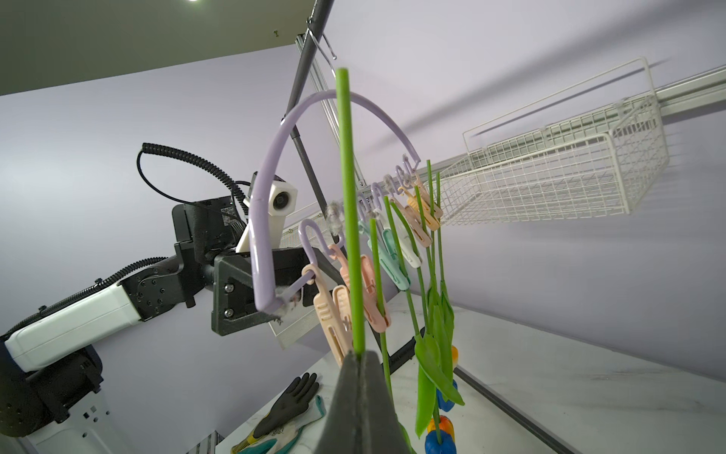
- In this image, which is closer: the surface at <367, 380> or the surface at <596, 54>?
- the surface at <367, 380>
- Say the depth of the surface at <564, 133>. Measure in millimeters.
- about 385 mm
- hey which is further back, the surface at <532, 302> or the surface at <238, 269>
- the surface at <532, 302>
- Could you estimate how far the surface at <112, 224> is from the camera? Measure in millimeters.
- about 643 mm
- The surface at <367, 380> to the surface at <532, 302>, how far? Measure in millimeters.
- about 649 mm
